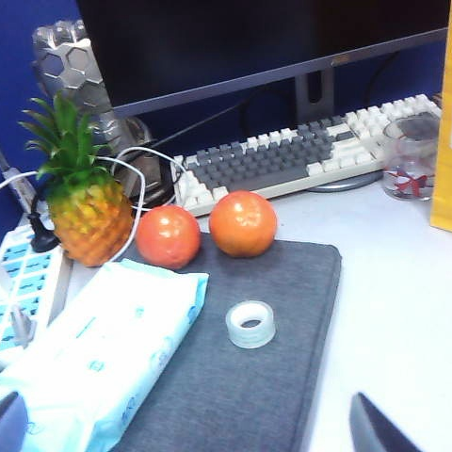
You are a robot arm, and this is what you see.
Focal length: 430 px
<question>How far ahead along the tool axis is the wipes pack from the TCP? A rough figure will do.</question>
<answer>0.22m.</answer>
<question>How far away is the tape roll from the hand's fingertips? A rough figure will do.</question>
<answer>0.33m.</answer>
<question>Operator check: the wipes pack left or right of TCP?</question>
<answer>Left.</answer>
